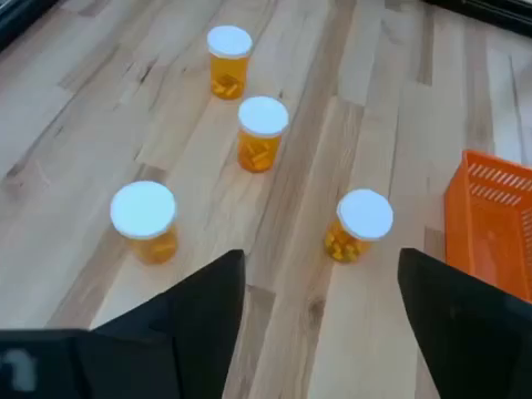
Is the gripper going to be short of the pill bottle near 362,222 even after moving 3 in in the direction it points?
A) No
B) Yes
B

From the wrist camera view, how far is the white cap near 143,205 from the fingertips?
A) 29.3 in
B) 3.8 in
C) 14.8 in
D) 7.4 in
D

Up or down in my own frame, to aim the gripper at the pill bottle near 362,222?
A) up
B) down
B

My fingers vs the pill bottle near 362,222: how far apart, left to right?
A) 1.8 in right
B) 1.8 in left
A

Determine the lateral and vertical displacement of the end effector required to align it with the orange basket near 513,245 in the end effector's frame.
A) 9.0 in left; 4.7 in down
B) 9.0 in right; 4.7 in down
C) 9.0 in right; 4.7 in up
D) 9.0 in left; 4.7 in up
B

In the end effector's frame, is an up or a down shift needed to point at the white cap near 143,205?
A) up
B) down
B

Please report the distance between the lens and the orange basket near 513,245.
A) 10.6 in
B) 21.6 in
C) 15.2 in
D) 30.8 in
C

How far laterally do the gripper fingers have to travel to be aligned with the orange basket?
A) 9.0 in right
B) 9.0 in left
A

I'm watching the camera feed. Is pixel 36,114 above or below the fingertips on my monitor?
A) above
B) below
A

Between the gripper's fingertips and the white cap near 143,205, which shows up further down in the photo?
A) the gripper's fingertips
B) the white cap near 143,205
A

